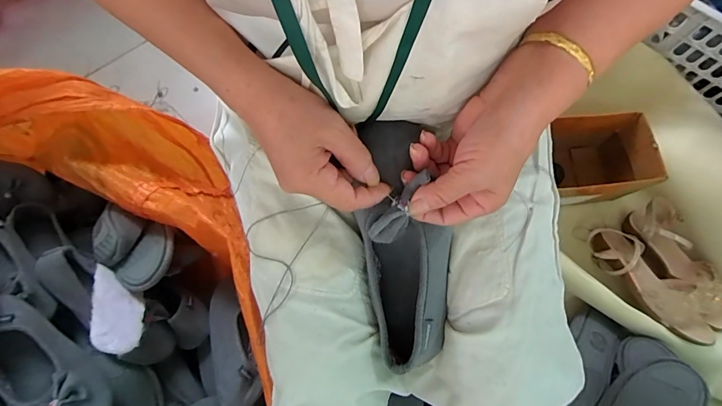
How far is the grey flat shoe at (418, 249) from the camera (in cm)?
34.7
